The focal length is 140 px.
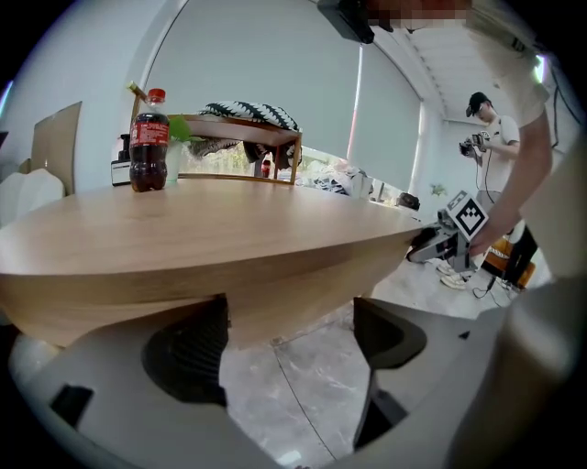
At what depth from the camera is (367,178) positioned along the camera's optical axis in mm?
1186

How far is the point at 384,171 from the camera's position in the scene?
1.532 metres

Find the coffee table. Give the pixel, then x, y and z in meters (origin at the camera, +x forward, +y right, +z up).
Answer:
(210, 234), at (0.064, -0.041, 0.001)

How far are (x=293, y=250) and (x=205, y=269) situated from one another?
37mm

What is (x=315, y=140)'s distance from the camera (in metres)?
1.026

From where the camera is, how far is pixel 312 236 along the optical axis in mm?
82

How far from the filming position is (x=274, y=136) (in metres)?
0.545

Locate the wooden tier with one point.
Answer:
(274,308)

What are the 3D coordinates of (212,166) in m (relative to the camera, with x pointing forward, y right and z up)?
(0.915, -0.613, 0.532)

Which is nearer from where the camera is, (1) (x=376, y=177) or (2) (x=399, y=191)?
(1) (x=376, y=177)

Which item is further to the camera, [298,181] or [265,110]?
[298,181]

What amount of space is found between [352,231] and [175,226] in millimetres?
121

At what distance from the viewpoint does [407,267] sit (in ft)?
3.229

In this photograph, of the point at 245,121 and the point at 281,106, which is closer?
the point at 245,121

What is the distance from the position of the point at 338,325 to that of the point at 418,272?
100.7 cm

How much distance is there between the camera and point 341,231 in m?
0.101

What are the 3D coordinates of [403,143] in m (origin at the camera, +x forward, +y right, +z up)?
(1.489, 1.617, 1.353)

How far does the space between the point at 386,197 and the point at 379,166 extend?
0.626 metres

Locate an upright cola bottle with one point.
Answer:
[148, 140]

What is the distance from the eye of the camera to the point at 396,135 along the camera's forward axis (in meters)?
1.377
